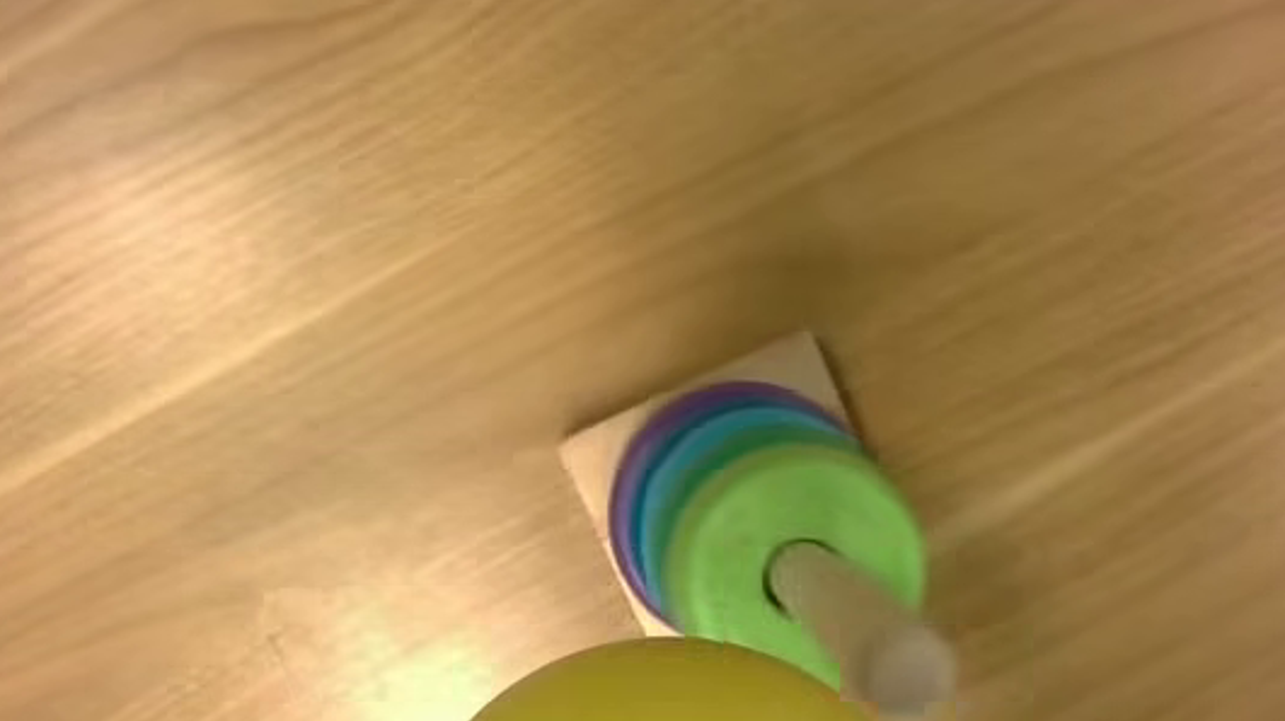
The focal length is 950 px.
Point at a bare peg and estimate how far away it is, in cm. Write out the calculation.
Pixel: (853, 618)
Edge pixels: (829, 654), (896, 599)
Apparent span = √((896 - 829)² + (654 - 599)²) = 87 px
True span ≈ 1.3 cm
Depth = focal length × true span / apparent span = 950 × 1.3 / 87 = 14.2 cm
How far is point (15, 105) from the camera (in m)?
0.285
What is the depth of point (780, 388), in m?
0.272
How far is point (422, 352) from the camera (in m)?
0.300
